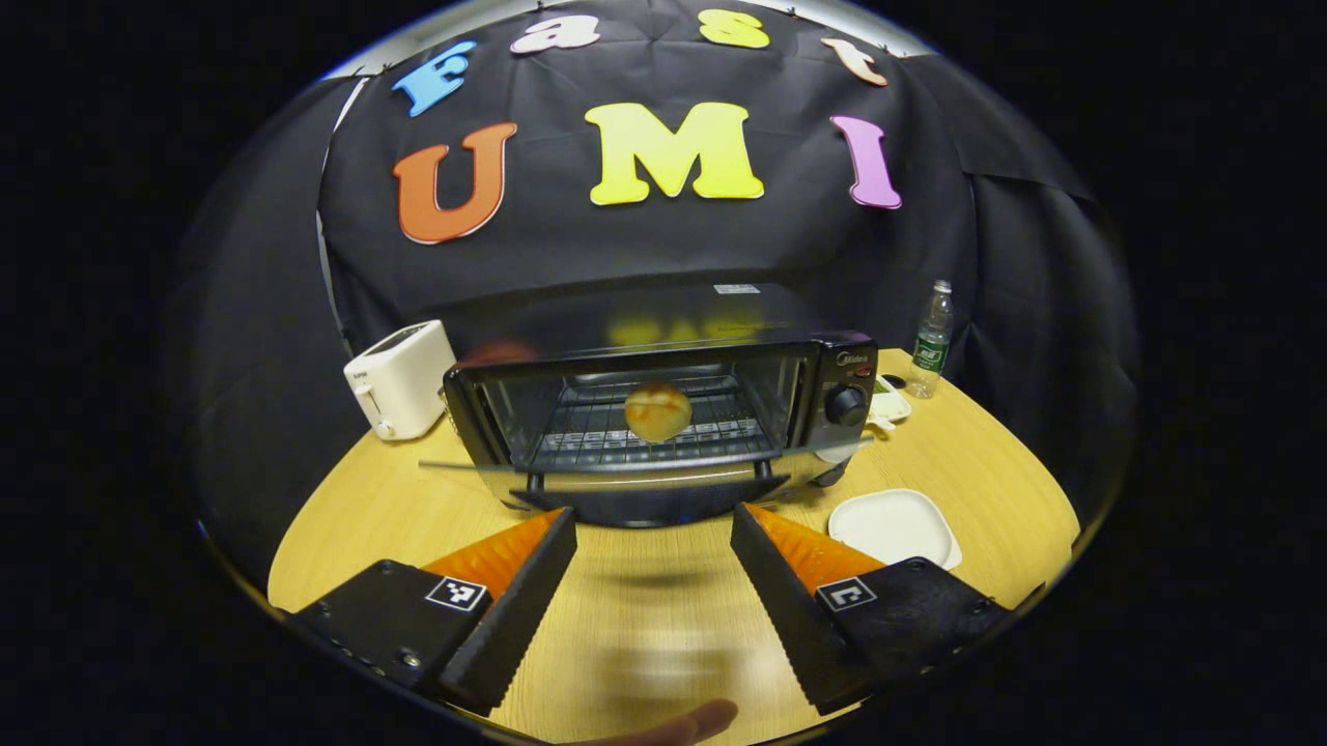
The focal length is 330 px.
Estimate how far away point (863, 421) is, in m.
0.238
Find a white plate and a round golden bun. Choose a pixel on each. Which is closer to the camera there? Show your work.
White plate: pixel (894, 526), depth: about 24.2 cm
Round golden bun: pixel (657, 411), depth: about 32.5 cm
Comparison: 24.2 < 32.5
Answer: white plate
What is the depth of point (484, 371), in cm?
21.7
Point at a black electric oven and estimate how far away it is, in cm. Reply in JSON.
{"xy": [845, 363], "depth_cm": 21.5}
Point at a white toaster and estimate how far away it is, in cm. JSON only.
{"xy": [399, 378], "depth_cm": 38.9}
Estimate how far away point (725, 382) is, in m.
0.458
